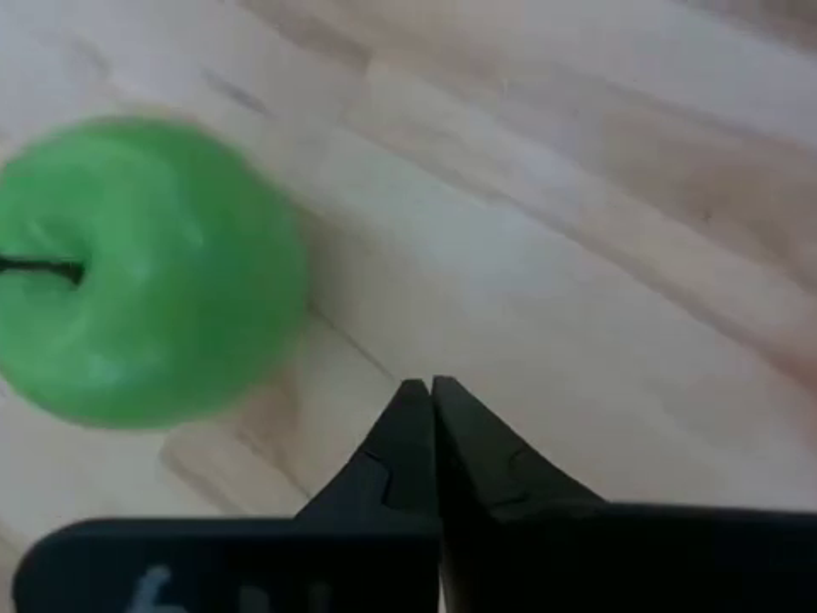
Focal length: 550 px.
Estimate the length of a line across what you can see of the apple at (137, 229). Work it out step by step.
True size ≈ 7.2 cm
Opposite edges: (137, 116), (137, 428)
Size in the image = 428 - 116 = 312 px
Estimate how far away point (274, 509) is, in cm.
18.1
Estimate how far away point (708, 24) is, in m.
0.14
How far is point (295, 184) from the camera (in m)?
0.17
